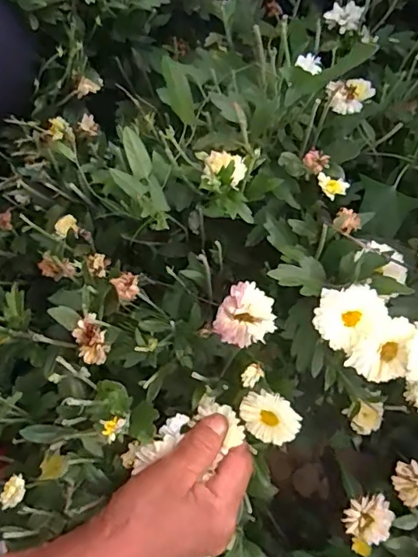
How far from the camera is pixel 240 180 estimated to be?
0.329 m

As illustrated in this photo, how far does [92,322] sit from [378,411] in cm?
23.0

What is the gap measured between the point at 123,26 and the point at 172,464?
1.267ft

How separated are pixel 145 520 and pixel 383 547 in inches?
7.60

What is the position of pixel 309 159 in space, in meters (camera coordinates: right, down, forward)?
(0.067, -0.080, 0.335)

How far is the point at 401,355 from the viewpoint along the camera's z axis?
12.17 inches

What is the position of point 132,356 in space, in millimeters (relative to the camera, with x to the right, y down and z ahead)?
(-56, 56, 377)

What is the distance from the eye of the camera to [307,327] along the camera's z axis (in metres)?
0.380

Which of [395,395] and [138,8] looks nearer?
[395,395]

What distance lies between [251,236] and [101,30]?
10.00 inches

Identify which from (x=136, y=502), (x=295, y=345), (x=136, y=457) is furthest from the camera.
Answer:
(x=295, y=345)

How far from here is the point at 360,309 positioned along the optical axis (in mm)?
312

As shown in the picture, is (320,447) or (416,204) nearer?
(416,204)

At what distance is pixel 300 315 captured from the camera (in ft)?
1.251

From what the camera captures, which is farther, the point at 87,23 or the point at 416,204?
the point at 87,23

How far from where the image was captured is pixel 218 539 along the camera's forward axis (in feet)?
1.013

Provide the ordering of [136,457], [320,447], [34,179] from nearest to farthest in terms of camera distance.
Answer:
[136,457] → [34,179] → [320,447]

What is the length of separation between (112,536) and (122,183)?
22.5 centimetres

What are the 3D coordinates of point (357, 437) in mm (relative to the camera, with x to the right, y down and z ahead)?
(116, 123, 411)

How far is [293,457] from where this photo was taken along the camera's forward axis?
75.0cm

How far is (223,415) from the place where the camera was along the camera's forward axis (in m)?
0.345

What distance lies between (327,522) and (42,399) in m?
0.486

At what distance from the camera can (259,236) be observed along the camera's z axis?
39.8 cm
